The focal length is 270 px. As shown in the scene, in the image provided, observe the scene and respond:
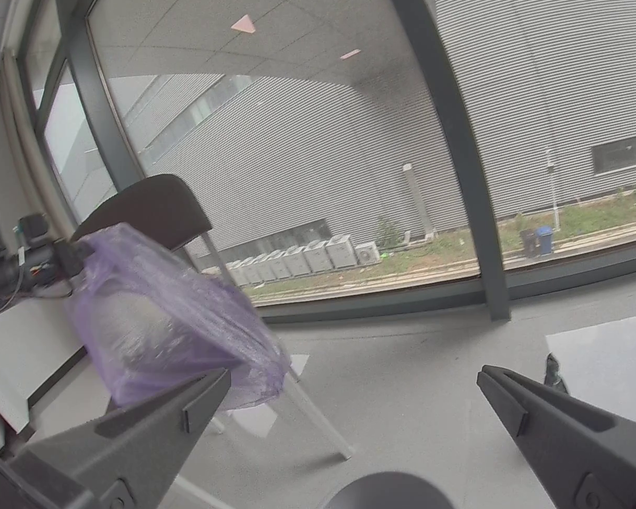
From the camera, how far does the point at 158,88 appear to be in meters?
1.02

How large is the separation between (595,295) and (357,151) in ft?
2.86

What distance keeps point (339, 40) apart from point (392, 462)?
1118 millimetres

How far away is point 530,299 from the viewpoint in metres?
0.71

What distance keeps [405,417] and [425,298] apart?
0.42 meters

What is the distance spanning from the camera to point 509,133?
1.905 ft

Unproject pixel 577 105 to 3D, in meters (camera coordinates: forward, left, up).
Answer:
(0.452, -0.670, 0.384)

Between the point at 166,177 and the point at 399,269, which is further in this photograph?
the point at 399,269

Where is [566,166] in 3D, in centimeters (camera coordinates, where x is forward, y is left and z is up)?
(54.1, -68.1, 23.7)

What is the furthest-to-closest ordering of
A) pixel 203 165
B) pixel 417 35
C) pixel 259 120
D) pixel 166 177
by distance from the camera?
pixel 203 165
pixel 259 120
pixel 166 177
pixel 417 35

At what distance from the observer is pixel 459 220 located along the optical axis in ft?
2.55

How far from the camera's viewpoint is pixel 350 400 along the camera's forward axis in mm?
757

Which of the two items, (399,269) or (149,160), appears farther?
(149,160)

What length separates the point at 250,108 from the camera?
2.922ft

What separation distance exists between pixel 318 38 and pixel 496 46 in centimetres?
50.1

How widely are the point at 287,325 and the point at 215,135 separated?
2.926 feet

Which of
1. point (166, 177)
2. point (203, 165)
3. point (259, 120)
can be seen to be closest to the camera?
point (166, 177)

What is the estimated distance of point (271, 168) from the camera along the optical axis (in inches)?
38.48

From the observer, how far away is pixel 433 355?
751mm

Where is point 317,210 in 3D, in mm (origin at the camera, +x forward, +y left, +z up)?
(980, 2, 159)

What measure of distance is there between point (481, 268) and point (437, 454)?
1.602 feet

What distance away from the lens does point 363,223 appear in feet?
3.05

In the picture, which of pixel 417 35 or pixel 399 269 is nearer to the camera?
pixel 417 35
